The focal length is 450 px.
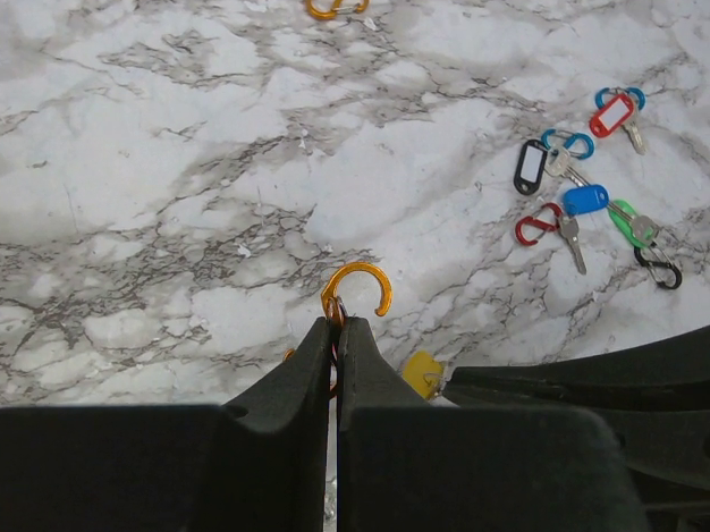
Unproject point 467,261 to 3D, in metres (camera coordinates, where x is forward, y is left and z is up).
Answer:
(0.332, -0.084, 0.003)

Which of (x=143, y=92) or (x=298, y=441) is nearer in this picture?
(x=298, y=441)

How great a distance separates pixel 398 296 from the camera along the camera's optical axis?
0.311 meters

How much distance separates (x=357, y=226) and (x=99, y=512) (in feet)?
0.943

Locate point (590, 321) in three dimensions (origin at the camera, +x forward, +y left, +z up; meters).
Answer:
(0.353, -0.190, -0.045)

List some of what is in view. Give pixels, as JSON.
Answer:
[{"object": "orange hook-shaped keyring", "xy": [360, 287]}]

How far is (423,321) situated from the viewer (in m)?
0.313

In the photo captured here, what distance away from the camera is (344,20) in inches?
13.38

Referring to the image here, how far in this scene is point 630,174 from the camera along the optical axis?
0.394 meters

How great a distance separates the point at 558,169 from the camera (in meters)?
0.368

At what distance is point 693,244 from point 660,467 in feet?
1.193

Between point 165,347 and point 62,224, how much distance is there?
9.4 cm

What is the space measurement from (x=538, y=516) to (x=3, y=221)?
311 mm

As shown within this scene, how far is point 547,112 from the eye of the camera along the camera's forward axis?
380 millimetres

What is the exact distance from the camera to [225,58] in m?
0.308

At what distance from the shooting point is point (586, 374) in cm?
16.4

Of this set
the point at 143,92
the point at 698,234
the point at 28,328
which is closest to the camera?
the point at 28,328

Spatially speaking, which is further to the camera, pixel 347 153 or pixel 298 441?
pixel 347 153
